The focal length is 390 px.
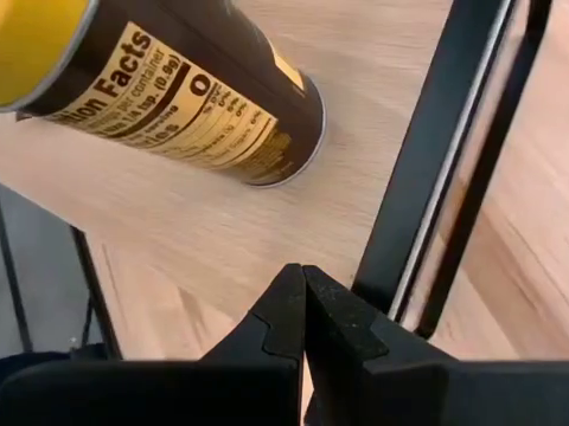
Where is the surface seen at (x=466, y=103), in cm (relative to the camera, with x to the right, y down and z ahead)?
(5.6, -3.4, 12.1)

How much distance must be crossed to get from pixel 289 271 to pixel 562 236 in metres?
0.205

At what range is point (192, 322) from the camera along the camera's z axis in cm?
33.7

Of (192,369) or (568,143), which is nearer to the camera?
(192,369)

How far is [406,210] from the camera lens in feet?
0.408

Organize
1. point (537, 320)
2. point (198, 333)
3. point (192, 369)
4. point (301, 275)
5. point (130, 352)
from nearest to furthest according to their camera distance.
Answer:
point (192, 369)
point (301, 275)
point (537, 320)
point (198, 333)
point (130, 352)

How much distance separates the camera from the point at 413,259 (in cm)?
12.2

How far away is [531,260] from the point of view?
9.19 inches

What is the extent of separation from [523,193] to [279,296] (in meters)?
0.216

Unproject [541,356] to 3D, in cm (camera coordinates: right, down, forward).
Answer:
(14.8, 8.3, 22.7)

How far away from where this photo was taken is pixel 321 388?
3.20 inches

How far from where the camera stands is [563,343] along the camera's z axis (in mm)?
223

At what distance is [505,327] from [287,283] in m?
0.204

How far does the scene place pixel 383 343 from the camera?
6.3cm

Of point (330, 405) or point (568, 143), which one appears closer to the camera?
point (330, 405)

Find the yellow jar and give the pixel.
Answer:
(119, 88)

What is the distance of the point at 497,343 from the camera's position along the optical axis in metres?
0.237

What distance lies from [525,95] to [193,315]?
298 millimetres
